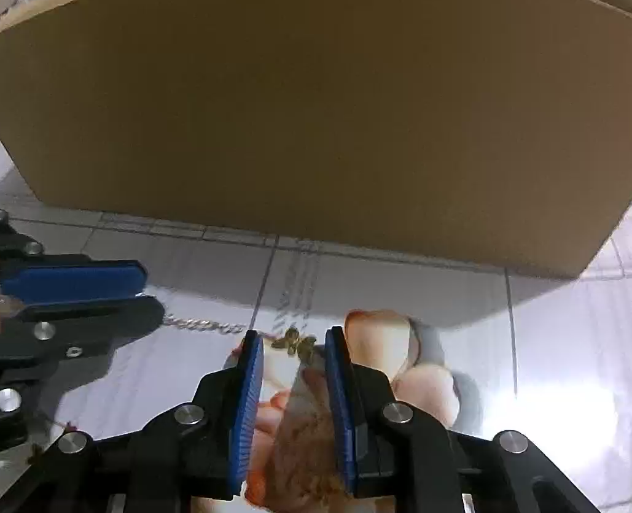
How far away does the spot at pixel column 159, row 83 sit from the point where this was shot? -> Approximately 4.1 in.
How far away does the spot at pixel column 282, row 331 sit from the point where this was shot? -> Approximately 5.3 in.
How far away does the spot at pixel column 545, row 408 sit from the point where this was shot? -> Approximately 4.2 in.
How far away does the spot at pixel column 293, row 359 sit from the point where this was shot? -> Approximately 5.0 in.
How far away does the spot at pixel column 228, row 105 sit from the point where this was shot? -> Approximately 4.2 in.
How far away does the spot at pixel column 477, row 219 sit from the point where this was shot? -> Approximately 4.9 in.
